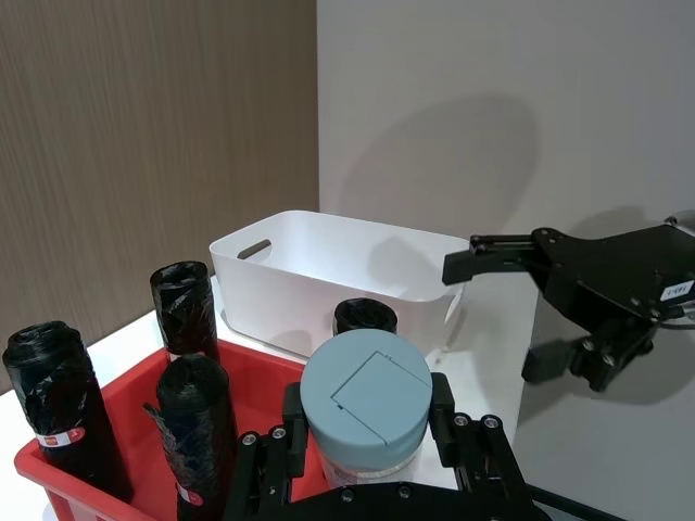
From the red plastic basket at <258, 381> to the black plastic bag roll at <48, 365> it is 7.3 inches.
